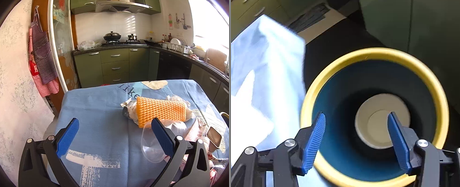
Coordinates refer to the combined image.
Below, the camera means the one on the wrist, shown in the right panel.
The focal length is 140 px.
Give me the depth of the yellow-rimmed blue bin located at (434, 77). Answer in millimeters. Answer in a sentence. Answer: It's roughly 189 mm from the lens.
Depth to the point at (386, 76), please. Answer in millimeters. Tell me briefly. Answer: Depth: 292 mm.
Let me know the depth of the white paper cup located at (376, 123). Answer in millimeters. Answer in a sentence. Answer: The white paper cup located at (376, 123) sits about 344 mm away.
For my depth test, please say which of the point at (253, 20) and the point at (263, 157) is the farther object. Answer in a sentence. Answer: The point at (253, 20) lies farther out.
